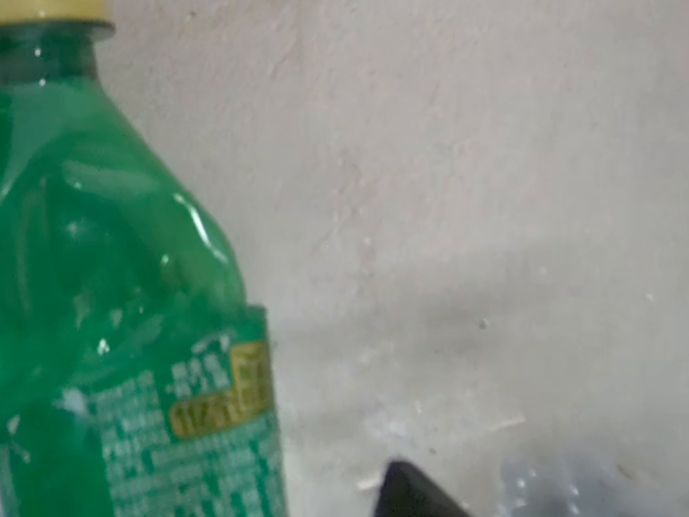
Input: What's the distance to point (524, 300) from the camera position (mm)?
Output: 164 millimeters
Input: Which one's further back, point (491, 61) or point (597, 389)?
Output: Point (597, 389)
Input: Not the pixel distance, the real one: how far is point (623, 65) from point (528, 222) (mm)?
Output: 37 millimeters
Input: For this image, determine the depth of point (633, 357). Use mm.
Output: 181 millimeters
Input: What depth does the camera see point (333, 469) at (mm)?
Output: 148 millimeters
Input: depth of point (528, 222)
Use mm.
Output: 161 millimeters
